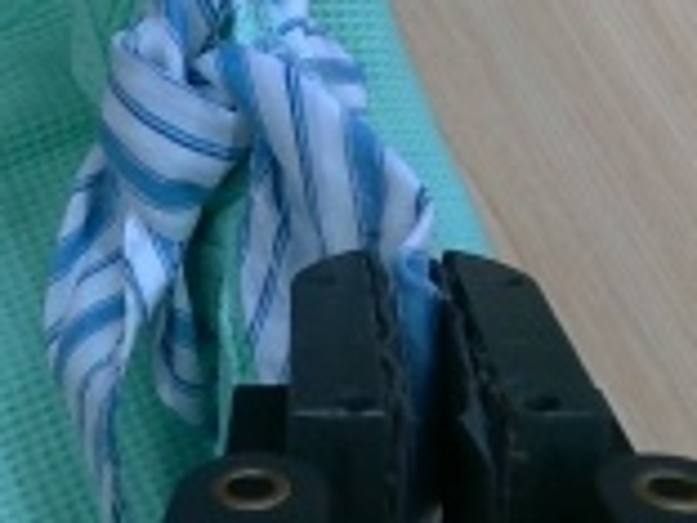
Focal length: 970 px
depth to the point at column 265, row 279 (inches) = 3.8
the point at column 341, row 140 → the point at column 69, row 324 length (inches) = 1.3
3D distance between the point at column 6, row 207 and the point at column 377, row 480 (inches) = 5.2
